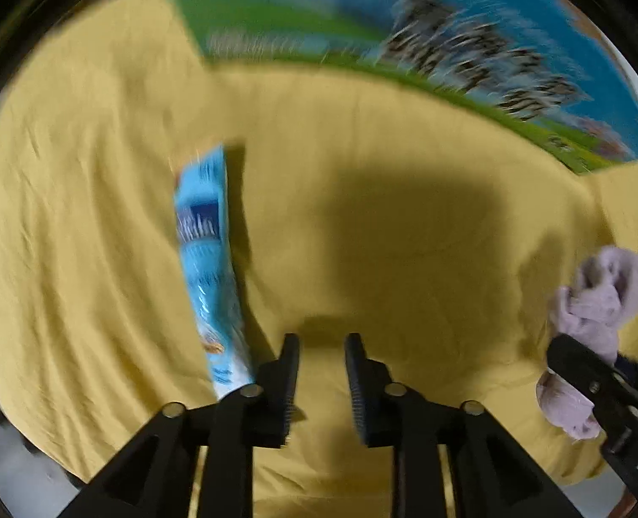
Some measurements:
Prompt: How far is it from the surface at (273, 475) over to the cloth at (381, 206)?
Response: Close to 190 millimeters.

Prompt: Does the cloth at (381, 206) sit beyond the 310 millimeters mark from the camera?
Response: No.

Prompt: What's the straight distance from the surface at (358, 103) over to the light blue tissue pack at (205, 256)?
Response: It's about 116 millimeters.

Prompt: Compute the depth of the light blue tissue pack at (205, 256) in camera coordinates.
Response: It's about 108 millimeters away.

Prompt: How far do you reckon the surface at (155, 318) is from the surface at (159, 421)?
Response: 89 millimeters

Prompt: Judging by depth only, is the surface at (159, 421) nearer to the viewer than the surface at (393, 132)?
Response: Yes.

